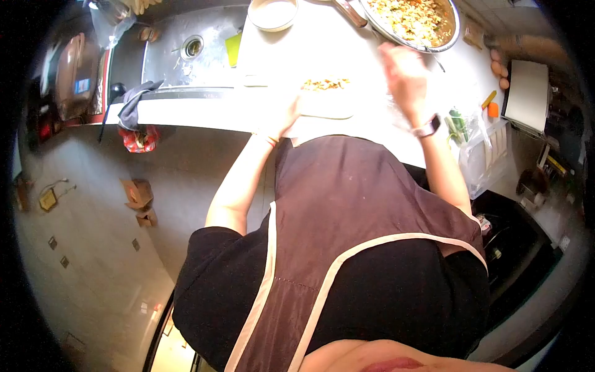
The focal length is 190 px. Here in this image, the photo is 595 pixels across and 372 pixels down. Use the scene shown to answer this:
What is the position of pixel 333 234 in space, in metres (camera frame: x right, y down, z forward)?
(0.032, 0.054, 0.202)

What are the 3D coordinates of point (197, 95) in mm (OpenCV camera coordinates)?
(-291, -244, 422)

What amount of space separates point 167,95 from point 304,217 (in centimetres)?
53.7

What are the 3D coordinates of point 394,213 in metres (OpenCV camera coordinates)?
(0.115, 0.037, 0.223)

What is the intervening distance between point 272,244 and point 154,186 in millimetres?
1688

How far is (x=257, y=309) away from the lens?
0.141 metres

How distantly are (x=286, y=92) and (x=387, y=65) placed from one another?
0.208 m

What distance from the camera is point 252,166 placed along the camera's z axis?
1.183ft

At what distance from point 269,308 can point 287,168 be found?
278mm

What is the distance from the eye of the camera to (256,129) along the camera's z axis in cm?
36.8

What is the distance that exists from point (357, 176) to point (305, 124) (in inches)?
10.53

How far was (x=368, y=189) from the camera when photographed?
0.260 meters

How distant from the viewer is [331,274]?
0.171 metres

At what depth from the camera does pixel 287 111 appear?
0.362m

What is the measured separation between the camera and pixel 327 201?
236 mm

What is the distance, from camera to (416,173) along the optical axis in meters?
0.497

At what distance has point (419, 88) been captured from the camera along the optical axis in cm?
23.9
